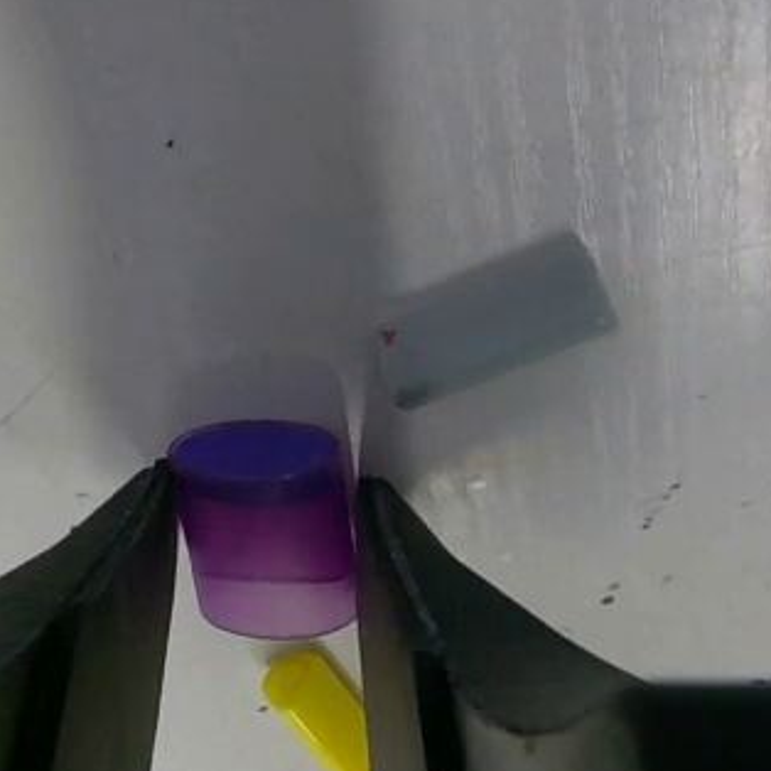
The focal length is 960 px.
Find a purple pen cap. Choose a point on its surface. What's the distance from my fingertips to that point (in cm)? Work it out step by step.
Where the fingertips would meet: pixel (267, 496), depth: about 14.9 cm
Purple pen cap: pixel (263, 487), depth: about 13.5 cm
Ahead = object depth - fingertip depth = 13.5 - 14.9 = -1.4 cm
Right of the fingertips: about 0.0 cm
Down from the fingertips: about -0.3 cm
Distance = sqrt(ahead^2 + right^2 + down^2) = sqrt((-1.4)^2 + 0.0^2 + (-0.3)^2) = 1.4 cm
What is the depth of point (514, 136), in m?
0.118
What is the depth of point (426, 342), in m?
0.130
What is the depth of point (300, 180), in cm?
12.4
